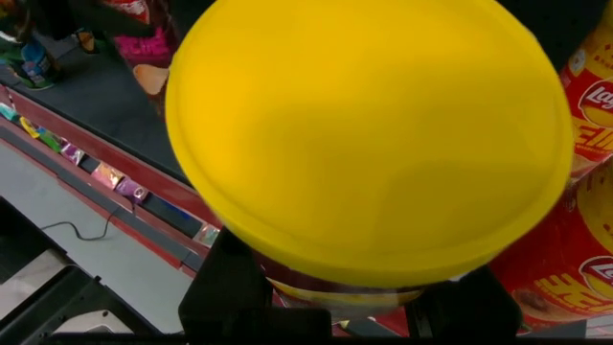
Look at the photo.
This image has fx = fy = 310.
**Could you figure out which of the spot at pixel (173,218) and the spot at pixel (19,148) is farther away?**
the spot at pixel (19,148)

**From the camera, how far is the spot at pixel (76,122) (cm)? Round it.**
50 cm

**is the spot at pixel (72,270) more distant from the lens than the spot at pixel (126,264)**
no

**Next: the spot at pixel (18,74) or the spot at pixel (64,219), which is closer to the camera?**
the spot at pixel (18,74)

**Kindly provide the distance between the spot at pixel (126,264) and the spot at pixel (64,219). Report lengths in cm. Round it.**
42 cm

